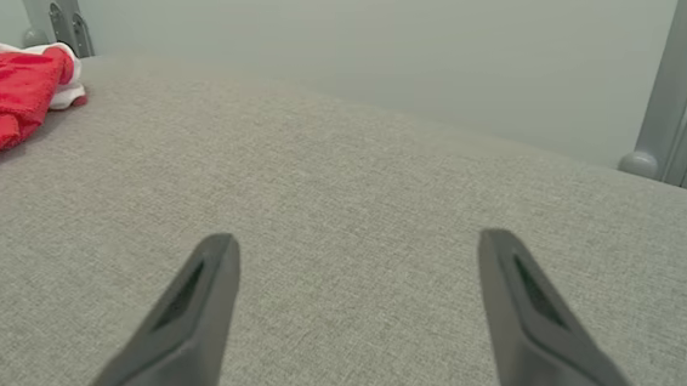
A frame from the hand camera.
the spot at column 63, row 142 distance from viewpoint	408 mm
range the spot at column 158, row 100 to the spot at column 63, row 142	85 mm
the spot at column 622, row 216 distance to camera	331 mm
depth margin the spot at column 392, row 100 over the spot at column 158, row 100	335 mm
